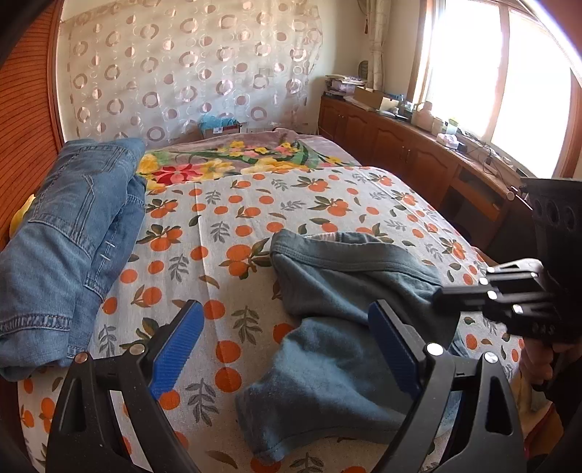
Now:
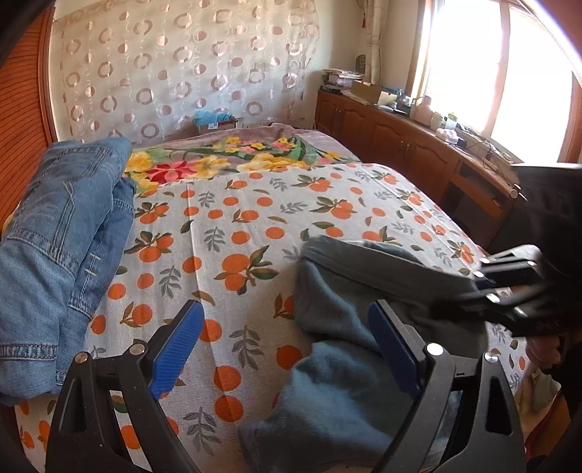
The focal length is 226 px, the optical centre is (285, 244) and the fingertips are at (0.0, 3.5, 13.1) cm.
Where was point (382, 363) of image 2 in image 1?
[367, 335]
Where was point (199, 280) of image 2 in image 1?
[205, 266]
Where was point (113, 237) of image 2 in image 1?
[126, 228]
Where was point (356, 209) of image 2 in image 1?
[351, 207]
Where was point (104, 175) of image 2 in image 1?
[121, 171]
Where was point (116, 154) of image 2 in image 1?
[131, 153]
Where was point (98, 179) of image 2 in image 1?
[115, 174]
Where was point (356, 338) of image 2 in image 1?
[342, 313]
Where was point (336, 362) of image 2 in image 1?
[322, 332]
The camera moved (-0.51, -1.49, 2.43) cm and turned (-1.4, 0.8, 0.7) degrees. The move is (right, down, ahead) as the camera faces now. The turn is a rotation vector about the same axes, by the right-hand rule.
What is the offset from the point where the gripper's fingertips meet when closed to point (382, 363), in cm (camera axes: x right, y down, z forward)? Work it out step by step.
Match in image 1: (367, 335)
Lens distortion: too large to triangulate
Depth ≈ 12.7 cm
Right of the camera ≈ 6.6 cm
Down from the camera ≈ 8.1 cm
From the fingertips = (right, down, depth) - fingertips = (6.6, 8.1, 12.7) - (0.0, 3.5, 13.1) = (6.6, 4.6, -0.4) cm
Would the fingertips close on that exact spot? no
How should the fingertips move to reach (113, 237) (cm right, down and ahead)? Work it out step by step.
Match in image 1: (126, 228)
Lens distortion: too large to triangulate
Depth ≈ 19.0 cm
Right of the camera ≈ -18.6 cm
Down from the camera ≈ -0.7 cm
From the fingertips = (right, down, depth) - fingertips = (-18.6, -0.7, 19.0) - (0.0, 3.5, 13.1) = (-18.6, -4.2, 5.9) cm
Would the fingertips close on that exact spot? no
